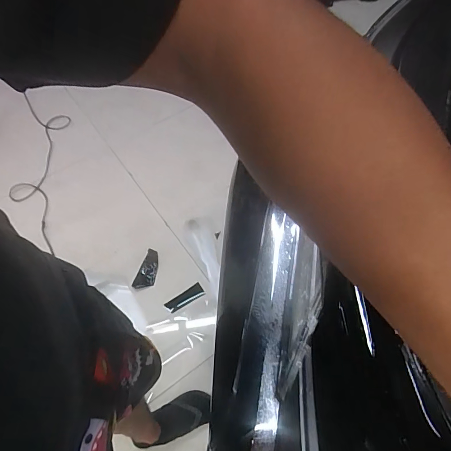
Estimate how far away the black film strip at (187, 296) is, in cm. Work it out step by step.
Endpoints: (168, 310), (202, 287)
Physical span ≈ 16.5 cm
Span in the image = √((202 − 168)² + (310 − 287)²) = 41 px
Focal length ≈ 350 px
Distance = focal length × physical span / span in the image = 350 × 16.5 / 41 = 140.9 cm
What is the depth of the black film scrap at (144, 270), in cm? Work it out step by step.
Endpoints: (155, 250), (137, 289)
Physical span ≈ 18.1 cm
Span in the image = √((155 − 137)² + (289 − 250)²) = 43 px
Distance = focal length × physical span / span in the image = 350 × 18.1 / 43 = 147.3 cm
